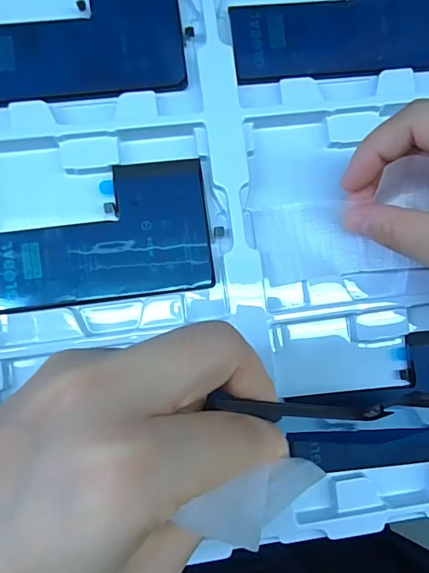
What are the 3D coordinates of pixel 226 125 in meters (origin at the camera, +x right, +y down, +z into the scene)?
(0.006, -0.079, 0.221)

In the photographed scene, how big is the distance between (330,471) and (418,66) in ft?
0.71

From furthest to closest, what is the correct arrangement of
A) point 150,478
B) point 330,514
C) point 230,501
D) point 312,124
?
point 312,124 → point 330,514 → point 230,501 → point 150,478

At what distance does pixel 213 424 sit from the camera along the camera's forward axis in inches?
4.83

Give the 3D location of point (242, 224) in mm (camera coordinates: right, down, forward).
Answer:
(14, -30, 217)

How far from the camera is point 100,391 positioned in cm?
11.0

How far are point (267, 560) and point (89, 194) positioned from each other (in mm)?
214

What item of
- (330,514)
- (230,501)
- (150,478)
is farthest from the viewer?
(330,514)

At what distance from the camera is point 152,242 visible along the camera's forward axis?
220 millimetres

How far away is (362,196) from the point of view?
21.3 cm

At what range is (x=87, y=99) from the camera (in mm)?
228

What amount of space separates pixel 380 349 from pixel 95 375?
161 mm

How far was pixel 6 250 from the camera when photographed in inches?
8.53

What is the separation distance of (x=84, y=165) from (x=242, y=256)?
9.0 centimetres

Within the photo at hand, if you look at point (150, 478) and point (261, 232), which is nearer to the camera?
point (150, 478)

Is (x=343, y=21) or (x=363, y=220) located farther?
(x=343, y=21)

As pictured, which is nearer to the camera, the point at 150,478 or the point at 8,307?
the point at 150,478

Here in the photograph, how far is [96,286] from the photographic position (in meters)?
0.22

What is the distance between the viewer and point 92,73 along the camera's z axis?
0.745 ft

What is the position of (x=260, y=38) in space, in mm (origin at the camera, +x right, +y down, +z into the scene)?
(24, -127, 231)

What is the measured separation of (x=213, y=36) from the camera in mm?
226

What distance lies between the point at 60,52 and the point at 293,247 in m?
0.15

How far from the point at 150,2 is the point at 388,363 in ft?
0.72
